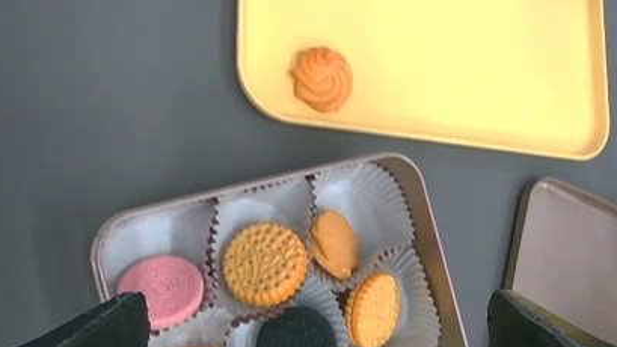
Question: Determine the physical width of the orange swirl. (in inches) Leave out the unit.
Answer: 1.5

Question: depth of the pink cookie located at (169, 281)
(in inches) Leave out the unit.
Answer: 12.1

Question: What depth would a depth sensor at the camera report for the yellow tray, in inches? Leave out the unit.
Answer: 17.0

